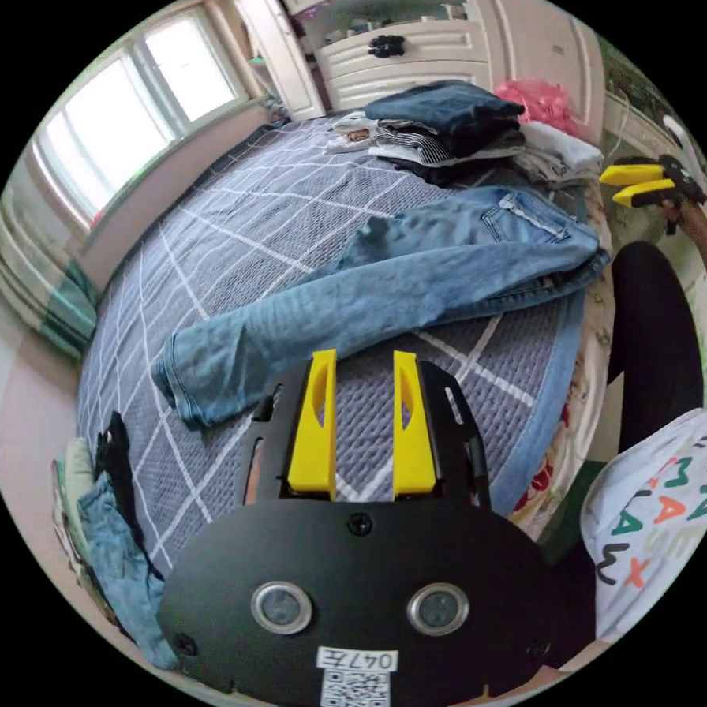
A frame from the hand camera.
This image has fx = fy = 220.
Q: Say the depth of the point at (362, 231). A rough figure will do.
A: ~31 centimetres
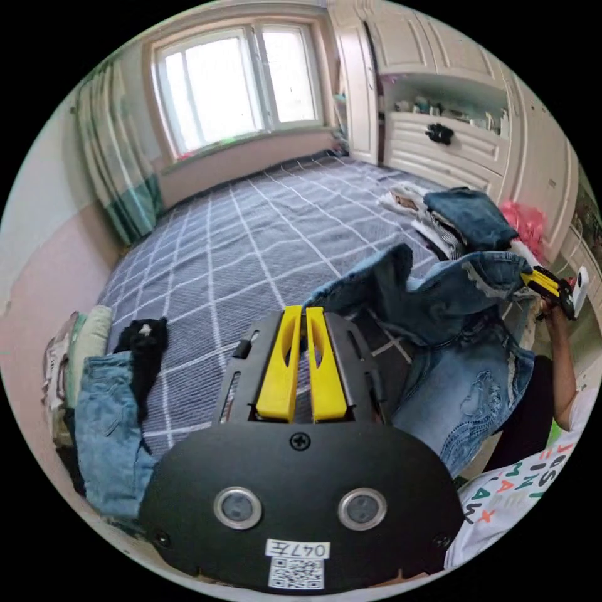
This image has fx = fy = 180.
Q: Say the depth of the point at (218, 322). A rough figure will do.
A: ~42 centimetres
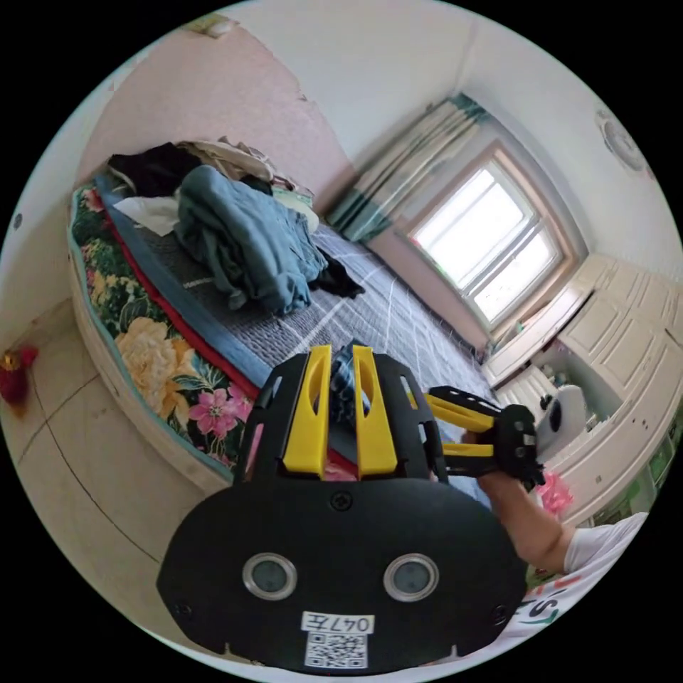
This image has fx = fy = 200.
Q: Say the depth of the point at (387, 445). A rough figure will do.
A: ~7 centimetres
